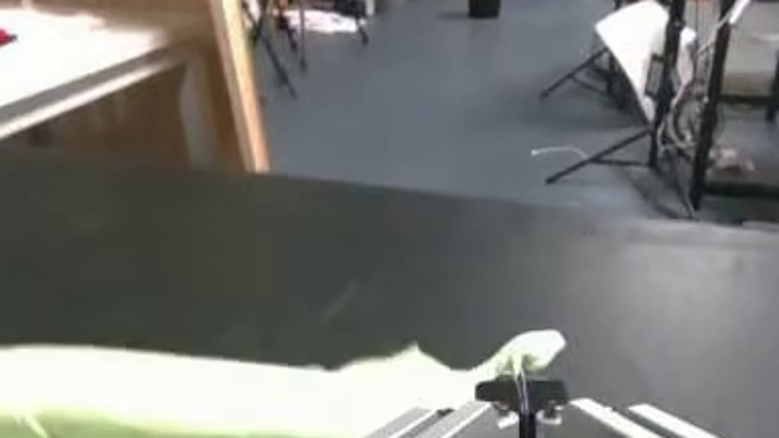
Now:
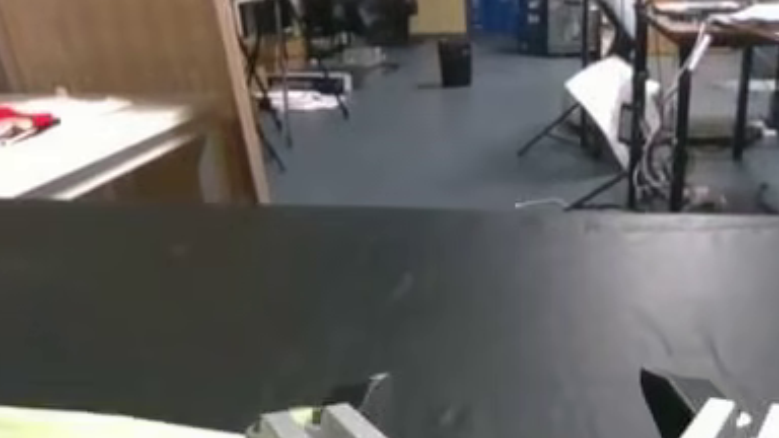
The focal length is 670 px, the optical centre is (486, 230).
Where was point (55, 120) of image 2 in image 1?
[10, 37]
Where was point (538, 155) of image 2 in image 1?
[561, 99]
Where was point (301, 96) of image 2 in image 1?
[320, 17]
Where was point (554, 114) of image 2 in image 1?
[582, 57]
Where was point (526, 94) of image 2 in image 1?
[554, 32]
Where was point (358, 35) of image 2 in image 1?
out of view
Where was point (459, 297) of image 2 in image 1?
[406, 322]
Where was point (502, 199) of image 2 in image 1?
[517, 145]
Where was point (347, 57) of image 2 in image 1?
out of view
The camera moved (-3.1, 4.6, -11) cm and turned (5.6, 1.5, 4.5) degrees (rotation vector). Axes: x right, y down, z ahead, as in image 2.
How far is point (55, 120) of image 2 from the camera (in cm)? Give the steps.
Match in image 1: (10, 37)
Lens distortion: small
Corrected for the turn = (10, 37) rotated by (-5.6, -1.5, -4.5) degrees = (-18, 141)
Shift in x = -18 - 55 = -73 px
Pixels from centre = -18 - 486 = -504 px
Depth = (focal length * move right - pixels from centre * move ahead) / shift = (670 * (-3.1) - (-504) * (-11)) / (-73) = (-2077 - 5544) / (-73) = -7621 / (-73) = 104.4 cm
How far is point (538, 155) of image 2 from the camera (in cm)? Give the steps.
Match in image 1: (561, 99)
Lens distortion: small
Corrected for the turn = (561, 99) rotated by (-5.6, -1.5, -4.5) degrees = (535, 161)
Shift in y = 161 - 155 = 6 px, too small to triangulate
Depth ≈ 346.9 cm
